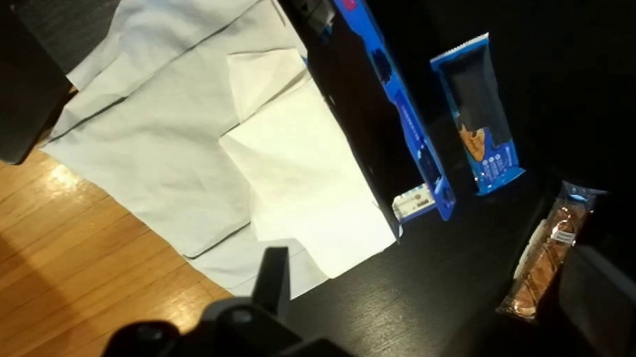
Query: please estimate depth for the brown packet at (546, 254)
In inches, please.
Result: 19.4 in
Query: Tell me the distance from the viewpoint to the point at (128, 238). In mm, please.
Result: 1358 mm
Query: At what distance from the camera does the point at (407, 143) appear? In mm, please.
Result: 282 mm
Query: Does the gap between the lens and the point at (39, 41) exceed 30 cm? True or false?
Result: True
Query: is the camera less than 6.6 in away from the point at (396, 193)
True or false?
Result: False
